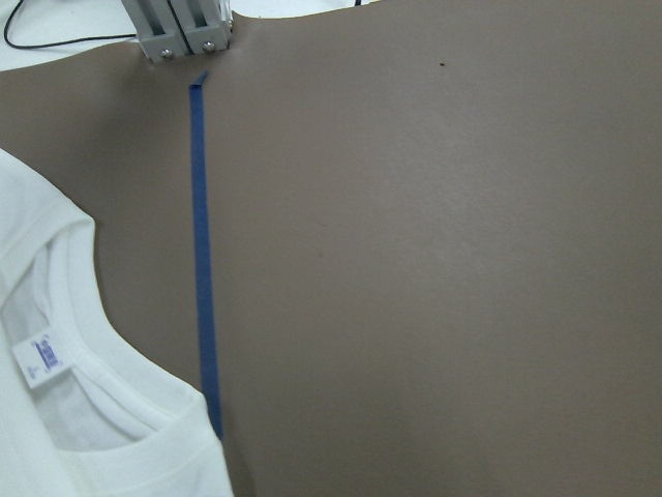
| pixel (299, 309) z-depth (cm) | 28.0 |
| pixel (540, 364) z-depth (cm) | 25.3 |
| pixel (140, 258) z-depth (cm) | 30.5 |
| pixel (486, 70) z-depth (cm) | 35.1 |
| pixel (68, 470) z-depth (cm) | 24.8 |
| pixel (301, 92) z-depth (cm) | 35.6 |
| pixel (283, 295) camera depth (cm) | 28.5 |
